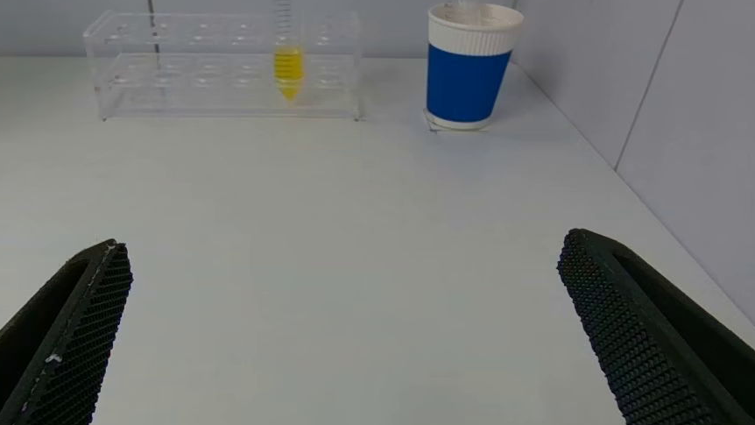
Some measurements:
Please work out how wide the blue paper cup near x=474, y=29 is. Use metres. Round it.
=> I'd say 0.06 metres.
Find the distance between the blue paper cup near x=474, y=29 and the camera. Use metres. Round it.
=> About 0.44 metres from the camera.
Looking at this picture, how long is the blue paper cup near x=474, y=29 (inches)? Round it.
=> My estimate is 4 inches.
